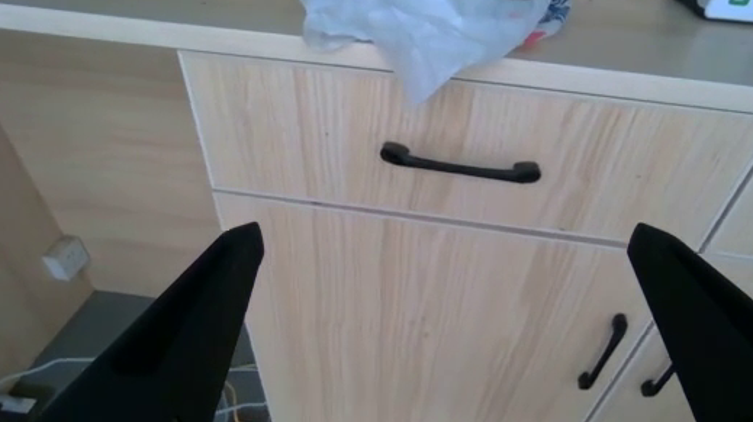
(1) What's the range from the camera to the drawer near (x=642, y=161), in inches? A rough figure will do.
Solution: 14 in
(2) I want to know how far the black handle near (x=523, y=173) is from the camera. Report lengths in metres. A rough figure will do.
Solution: 0.37 m
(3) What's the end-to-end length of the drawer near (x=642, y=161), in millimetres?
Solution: 431 mm
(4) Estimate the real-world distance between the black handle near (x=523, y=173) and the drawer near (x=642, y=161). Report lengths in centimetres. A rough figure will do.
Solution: 9 cm
